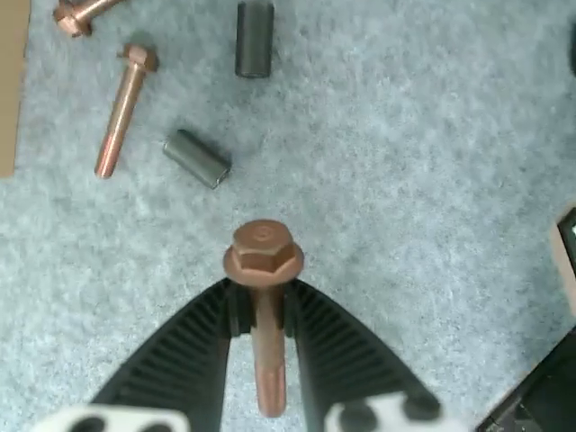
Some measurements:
[request] How far back from the lens is point (565, 77) (cm)? Tell me briefly.
[reply] Approximately 21.0 centimetres.
[request] Camera-to-point (418, 166) range (cm)? Tell me briefly.
[reply] The depth is 22.5 centimetres.
[request] Estimate how far from the lens point (472, 222) is. Answer in cm. Tell me briefly.
[reply] It's roughly 23.0 centimetres from the lens.
